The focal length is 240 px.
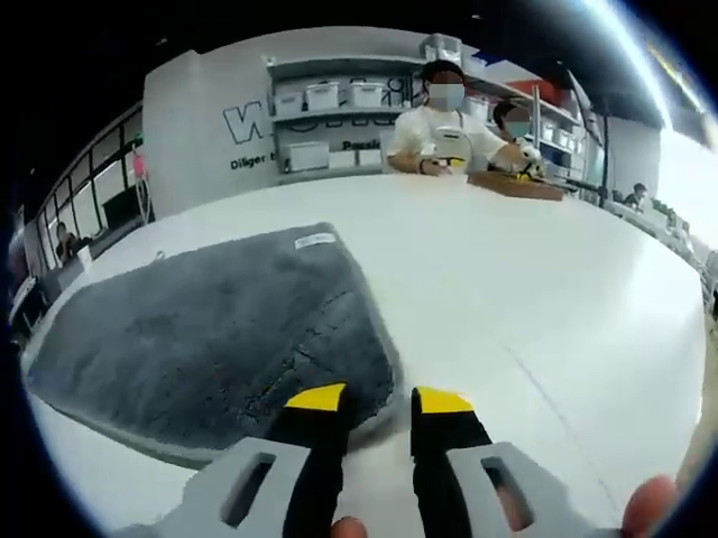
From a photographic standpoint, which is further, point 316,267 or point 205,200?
point 205,200

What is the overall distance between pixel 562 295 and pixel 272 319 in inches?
10.95

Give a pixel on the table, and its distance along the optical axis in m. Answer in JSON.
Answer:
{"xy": [539, 303], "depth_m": 0.182}

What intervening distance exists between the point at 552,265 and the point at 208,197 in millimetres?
2983

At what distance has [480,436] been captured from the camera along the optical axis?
60 mm

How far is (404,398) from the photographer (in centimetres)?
12.1

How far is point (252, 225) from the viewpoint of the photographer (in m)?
0.426

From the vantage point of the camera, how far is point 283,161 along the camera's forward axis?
2215 mm

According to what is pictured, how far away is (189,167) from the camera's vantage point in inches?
73.53

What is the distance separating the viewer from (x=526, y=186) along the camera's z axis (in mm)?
620

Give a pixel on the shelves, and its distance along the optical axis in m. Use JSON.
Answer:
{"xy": [337, 112], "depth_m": 1.613}

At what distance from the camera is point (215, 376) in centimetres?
12.5

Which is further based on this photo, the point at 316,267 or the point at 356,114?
the point at 356,114

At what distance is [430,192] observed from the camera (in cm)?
62.4

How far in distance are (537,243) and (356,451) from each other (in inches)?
14.55

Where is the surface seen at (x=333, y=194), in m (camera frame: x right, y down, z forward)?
(-0.105, -0.242, 0.634)

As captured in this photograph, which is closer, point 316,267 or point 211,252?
point 316,267

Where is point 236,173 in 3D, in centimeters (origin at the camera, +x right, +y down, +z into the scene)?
(-150.7, -119.6, 214.8)

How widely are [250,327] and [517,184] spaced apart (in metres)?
0.801
